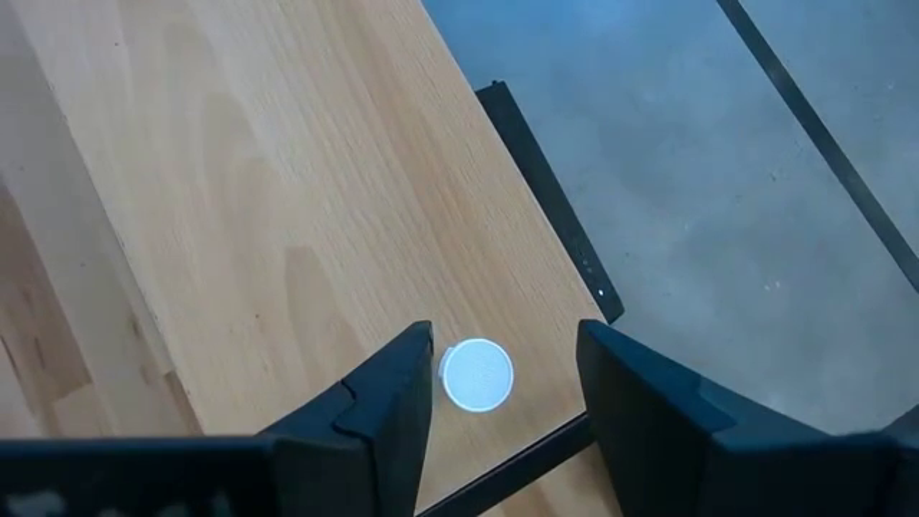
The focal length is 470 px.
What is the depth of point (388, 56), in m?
0.257
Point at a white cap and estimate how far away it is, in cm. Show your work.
Pixel: (477, 368)
Edge pixels: (461, 341), (494, 408)
Size in pixels = sqrt((494 - 461)^2 + (408 - 341)^2) = 75 px
Real size ≈ 2.7 cm
Distance from the camera = focal length * real size / size in pixels = 470 * 2.7 / 75 = 16.9 cm
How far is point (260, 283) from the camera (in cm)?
22.7
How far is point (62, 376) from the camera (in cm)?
33.8
